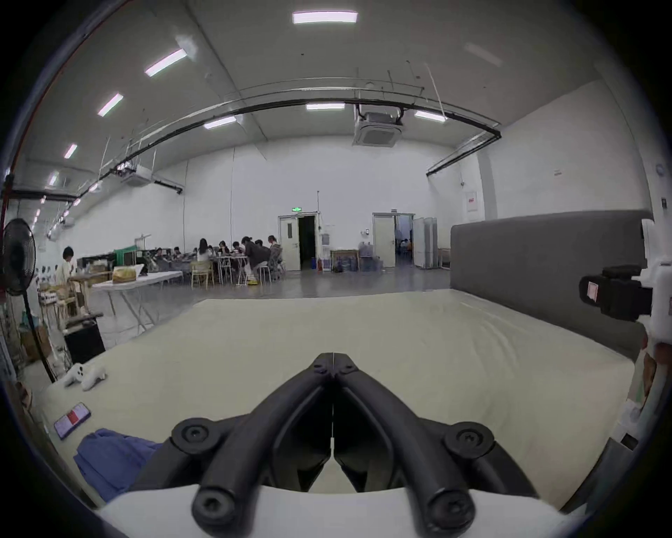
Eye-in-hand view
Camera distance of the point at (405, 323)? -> 84.6 cm or so.
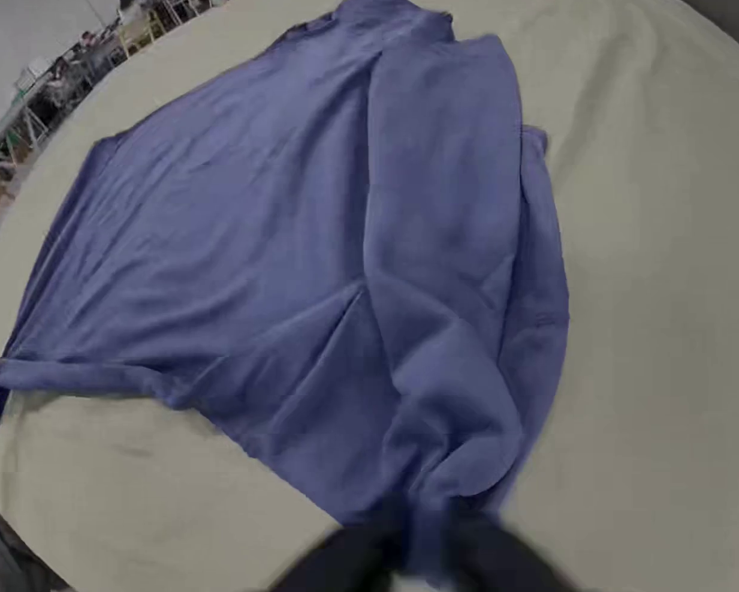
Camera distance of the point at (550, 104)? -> 20.4 cm or so.
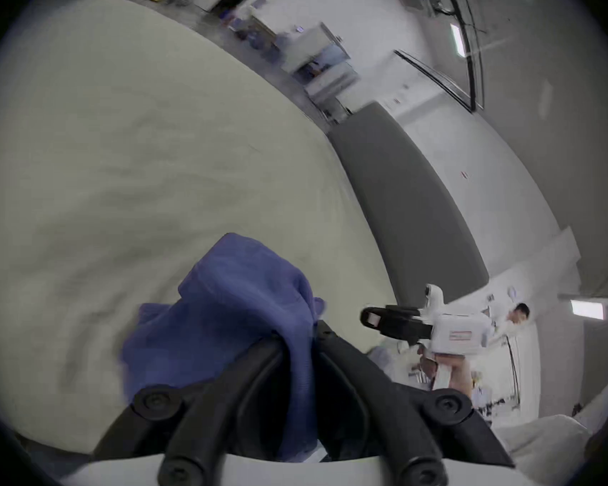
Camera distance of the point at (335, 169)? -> 114.7 cm or so.
